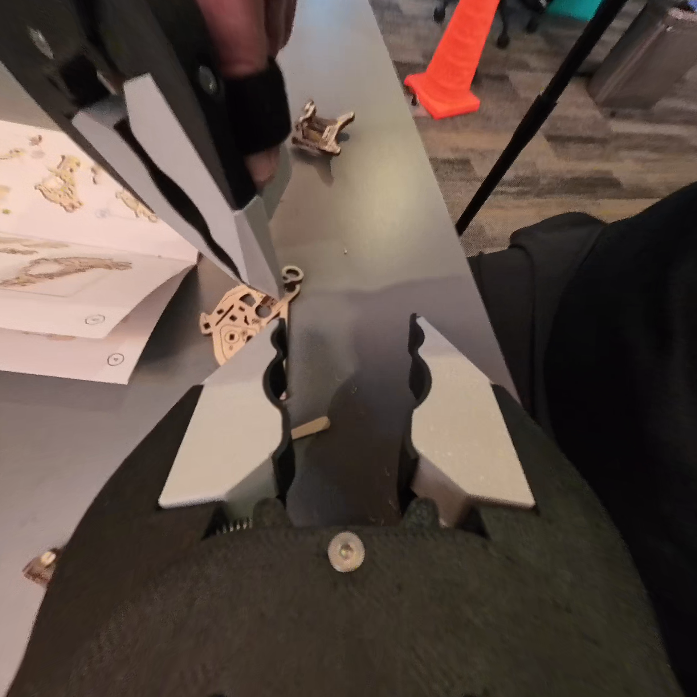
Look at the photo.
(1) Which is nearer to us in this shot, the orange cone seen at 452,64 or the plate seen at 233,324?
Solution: The plate is nearer the lens.
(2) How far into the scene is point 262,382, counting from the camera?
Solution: I'd say 91 millimeters.
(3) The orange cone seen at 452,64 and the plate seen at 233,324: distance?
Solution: Straight line: 1774 millimeters.
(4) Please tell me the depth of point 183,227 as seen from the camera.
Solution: 136 millimeters.
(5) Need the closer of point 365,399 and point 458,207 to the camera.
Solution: Point 365,399 is closer.
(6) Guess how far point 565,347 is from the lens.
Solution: About 208 millimeters from the camera.
